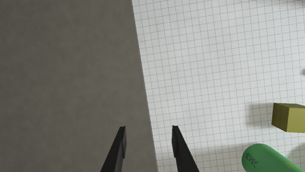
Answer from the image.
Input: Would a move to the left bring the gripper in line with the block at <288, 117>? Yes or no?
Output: no
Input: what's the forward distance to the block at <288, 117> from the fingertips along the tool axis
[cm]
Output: 7.7
